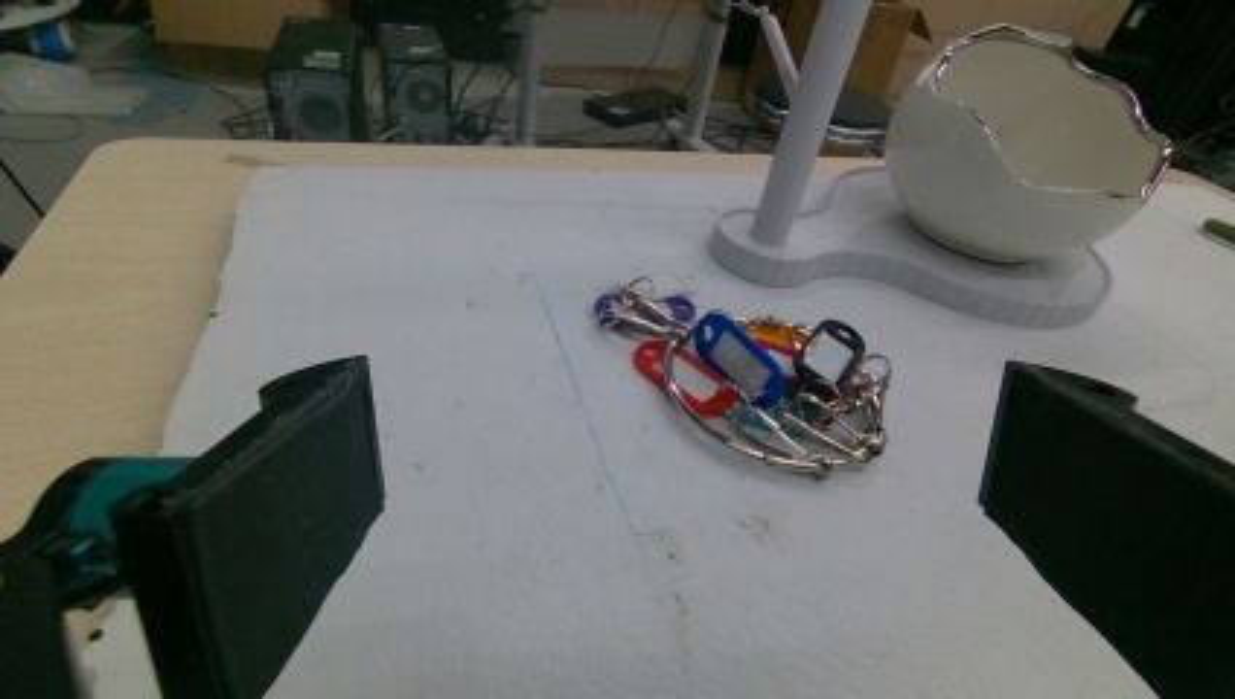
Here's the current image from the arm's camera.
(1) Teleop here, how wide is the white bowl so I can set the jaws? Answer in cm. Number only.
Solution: 12.4
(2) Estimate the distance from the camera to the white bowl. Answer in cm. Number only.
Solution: 38.9
